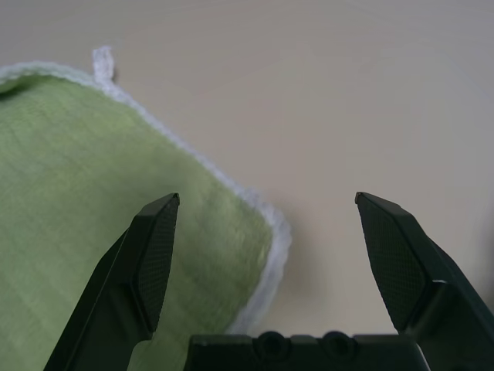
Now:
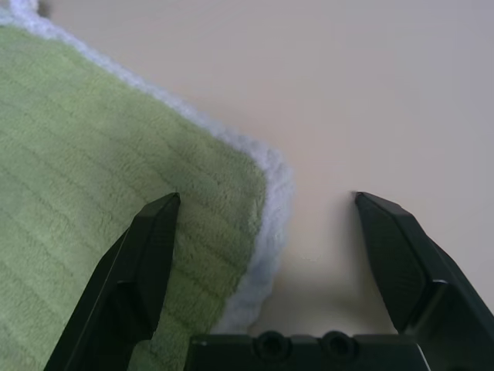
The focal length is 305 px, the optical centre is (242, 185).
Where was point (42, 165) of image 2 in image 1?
[108, 197]
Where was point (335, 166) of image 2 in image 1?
[321, 228]
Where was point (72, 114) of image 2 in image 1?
[132, 161]
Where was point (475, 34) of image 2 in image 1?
[422, 150]
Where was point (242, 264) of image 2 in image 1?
[250, 290]
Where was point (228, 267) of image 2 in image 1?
[240, 290]
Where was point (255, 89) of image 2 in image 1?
[269, 164]
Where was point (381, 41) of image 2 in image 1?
[360, 144]
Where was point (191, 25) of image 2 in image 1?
[225, 108]
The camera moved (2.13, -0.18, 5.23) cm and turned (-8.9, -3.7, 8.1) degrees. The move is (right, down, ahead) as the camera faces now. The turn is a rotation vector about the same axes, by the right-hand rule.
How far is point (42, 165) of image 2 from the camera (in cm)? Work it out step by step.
Match in image 1: (108, 197)
Lens distortion: small
Without the rotation = (108, 197) rotated by (8.9, 3.7, -8.1) degrees = (130, 167)
Parallax in x = 130 - 42 = 88 px
Pixels from centre = 130 - 242 = -112 px
Depth = (focal length * move right - pixels from centre * move ahead) / parallax = (305 * 2.13 - (-112) * 5.23) / 88 = (649.65 - (-585.76)) / 88 = 1235.41 / 88 = 14.0 cm
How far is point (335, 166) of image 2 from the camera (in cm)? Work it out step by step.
Match in image 1: (321, 228)
Lens distortion: small
Without the rotation = (321, 228) rotated by (8.9, 3.7, -8.1) degrees = (344, 168)
Parallax in x = 344 - 335 = 9 px, too small to triangulate
Depth ≈ 13.5 cm
